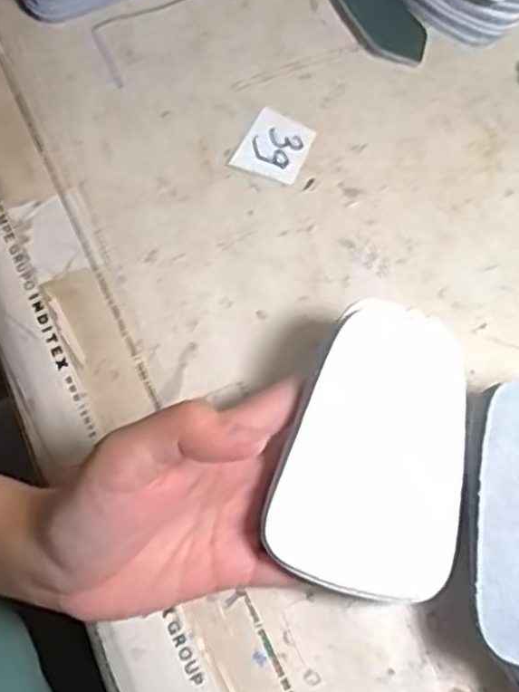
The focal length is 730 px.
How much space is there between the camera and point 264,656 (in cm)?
29.8

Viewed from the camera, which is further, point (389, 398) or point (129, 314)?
point (129, 314)

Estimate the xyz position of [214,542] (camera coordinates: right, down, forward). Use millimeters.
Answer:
(-18, 74, 287)

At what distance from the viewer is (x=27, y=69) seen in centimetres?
37.0

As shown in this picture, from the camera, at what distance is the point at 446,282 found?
34.9 centimetres

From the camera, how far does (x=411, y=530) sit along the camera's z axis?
284mm

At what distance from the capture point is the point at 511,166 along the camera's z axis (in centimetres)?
36.9

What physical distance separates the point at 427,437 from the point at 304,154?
15.7 cm

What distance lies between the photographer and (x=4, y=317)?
334 millimetres

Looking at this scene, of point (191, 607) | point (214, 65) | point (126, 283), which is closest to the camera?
point (191, 607)

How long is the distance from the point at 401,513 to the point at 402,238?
135 millimetres

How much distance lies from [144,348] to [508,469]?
0.160 m

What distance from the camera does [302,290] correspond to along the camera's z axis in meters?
0.344

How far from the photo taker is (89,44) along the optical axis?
0.377 meters

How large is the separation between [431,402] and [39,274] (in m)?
0.186

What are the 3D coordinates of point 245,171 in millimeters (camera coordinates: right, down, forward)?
(-7, -89, 360)

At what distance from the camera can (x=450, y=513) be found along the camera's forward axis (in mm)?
286

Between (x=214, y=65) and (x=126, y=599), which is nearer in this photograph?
(x=126, y=599)

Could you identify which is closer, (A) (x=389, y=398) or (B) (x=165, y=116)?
(A) (x=389, y=398)

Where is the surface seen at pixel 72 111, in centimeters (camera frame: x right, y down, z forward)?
(-9.7, -12.1, 36.2)

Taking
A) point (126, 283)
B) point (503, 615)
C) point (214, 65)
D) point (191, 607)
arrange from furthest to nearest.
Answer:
point (214, 65) → point (126, 283) → point (191, 607) → point (503, 615)

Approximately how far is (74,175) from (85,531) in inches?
7.24

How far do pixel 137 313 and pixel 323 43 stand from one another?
185 millimetres
